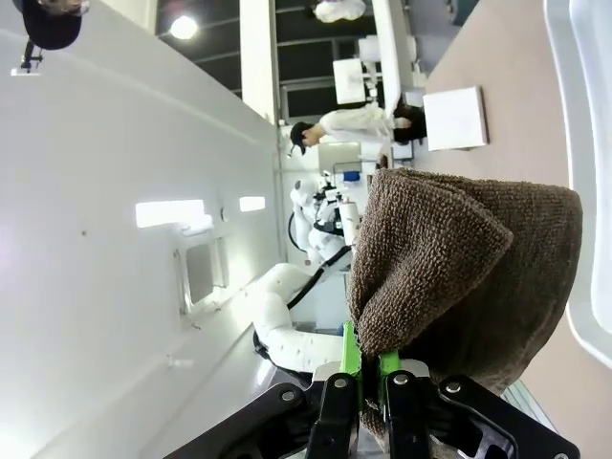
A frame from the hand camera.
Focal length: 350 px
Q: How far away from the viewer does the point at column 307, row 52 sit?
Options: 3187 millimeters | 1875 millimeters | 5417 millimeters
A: 5417 millimeters
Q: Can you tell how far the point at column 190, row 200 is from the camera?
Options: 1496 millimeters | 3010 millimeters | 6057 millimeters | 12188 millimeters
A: 3010 millimeters
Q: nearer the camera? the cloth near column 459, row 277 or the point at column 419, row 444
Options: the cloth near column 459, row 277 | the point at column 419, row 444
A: the point at column 419, row 444
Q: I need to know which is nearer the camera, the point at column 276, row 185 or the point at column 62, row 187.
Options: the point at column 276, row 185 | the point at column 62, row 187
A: the point at column 62, row 187
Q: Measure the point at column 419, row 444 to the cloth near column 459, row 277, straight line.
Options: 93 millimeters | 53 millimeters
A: 53 millimeters
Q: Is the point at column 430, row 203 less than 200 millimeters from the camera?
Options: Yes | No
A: Yes
